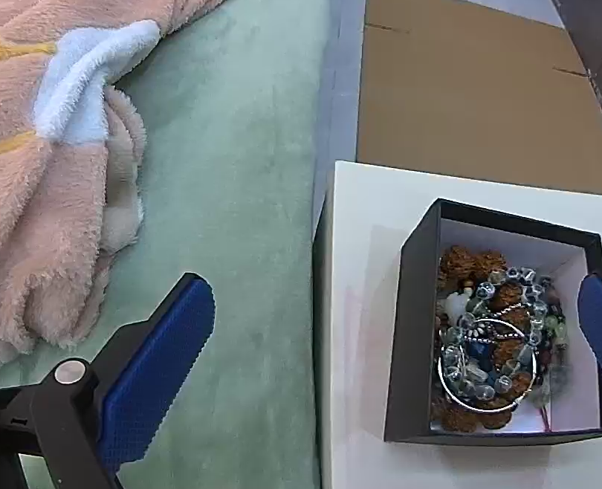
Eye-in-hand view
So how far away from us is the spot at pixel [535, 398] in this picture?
about 23.6 cm
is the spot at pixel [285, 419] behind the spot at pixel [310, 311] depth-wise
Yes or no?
no
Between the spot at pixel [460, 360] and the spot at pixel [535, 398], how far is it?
about 6.8 cm
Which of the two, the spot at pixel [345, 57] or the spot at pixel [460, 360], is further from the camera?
the spot at pixel [345, 57]
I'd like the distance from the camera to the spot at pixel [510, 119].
about 96.6 cm
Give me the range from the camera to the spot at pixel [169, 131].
about 29.6 cm
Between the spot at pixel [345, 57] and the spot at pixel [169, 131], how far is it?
about 80.8 cm
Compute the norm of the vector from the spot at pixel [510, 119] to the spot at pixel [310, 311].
about 91.3 cm
